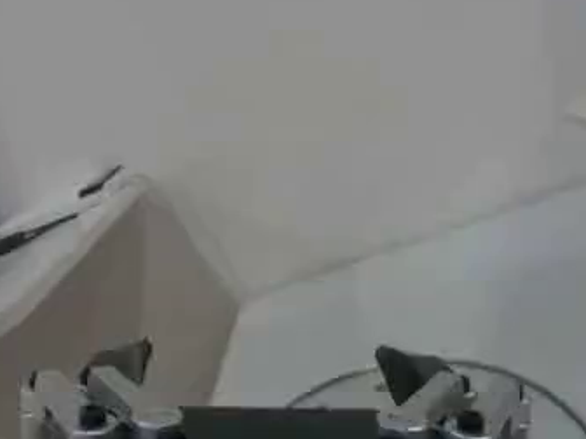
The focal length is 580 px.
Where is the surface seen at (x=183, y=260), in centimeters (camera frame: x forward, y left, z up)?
(77.9, 15.0, -5.6)

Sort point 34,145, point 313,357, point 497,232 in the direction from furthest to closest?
point 34,145 > point 497,232 > point 313,357

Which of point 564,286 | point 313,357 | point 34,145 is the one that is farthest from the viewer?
point 34,145

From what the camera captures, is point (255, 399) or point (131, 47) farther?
point (131, 47)

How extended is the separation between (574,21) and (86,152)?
0.59m

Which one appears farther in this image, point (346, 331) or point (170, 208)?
point (170, 208)

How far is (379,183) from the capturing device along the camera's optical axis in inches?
28.22

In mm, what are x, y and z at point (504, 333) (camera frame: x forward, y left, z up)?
(511, -179, -97)

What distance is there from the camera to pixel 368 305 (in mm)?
646

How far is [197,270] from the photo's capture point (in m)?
0.78

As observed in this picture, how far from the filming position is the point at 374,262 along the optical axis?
0.73m

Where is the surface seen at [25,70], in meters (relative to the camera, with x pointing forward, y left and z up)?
(0.698, 0.341, 0.190)

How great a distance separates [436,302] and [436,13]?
0.31 m

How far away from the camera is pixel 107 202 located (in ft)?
2.08

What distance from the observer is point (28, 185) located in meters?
0.76

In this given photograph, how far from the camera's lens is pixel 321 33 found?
0.66 meters

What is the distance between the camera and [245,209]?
2.442ft

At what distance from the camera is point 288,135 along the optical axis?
2.310 ft

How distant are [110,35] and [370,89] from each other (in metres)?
0.32

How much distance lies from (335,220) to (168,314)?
279 mm

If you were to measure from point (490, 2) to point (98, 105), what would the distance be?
0.47m

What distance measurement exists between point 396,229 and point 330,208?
3.39 inches
